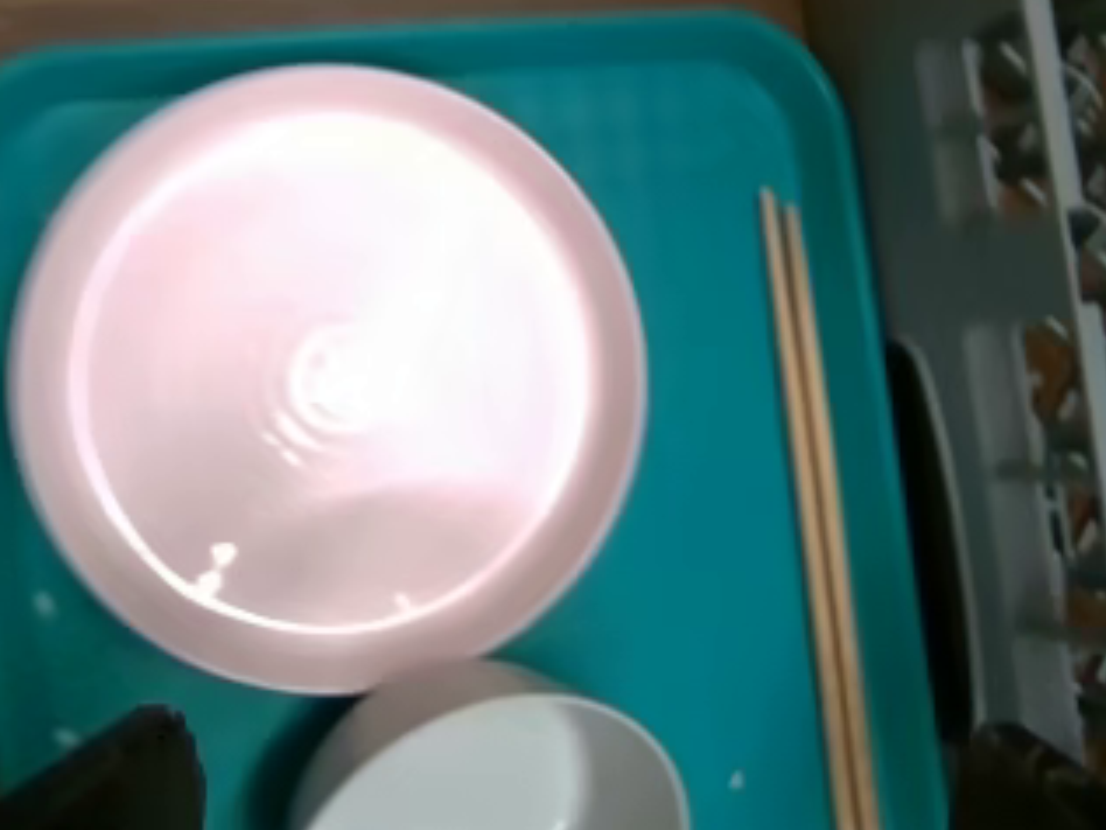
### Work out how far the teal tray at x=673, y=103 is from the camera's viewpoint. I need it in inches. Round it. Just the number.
16

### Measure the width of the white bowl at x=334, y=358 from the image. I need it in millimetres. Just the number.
189

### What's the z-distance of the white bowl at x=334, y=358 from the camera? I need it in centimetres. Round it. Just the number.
36

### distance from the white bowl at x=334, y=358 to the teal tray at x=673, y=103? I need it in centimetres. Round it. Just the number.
15

